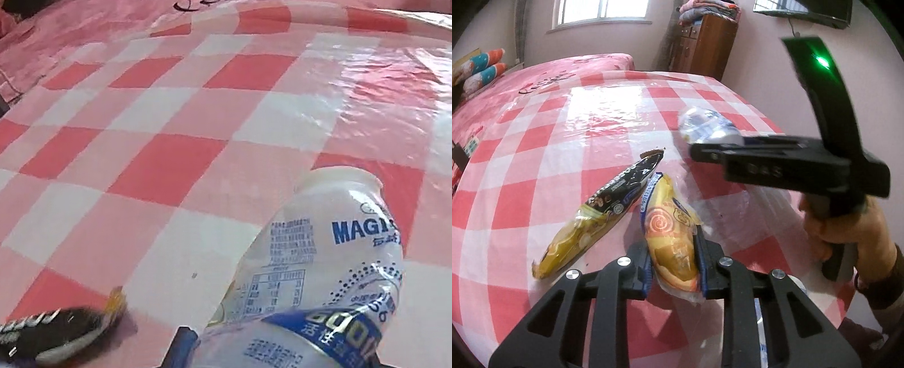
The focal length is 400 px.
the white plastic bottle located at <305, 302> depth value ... 9.1 centimetres
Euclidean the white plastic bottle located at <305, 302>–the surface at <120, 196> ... 15.3 centimetres
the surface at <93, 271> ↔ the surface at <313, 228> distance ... 11.8 centimetres
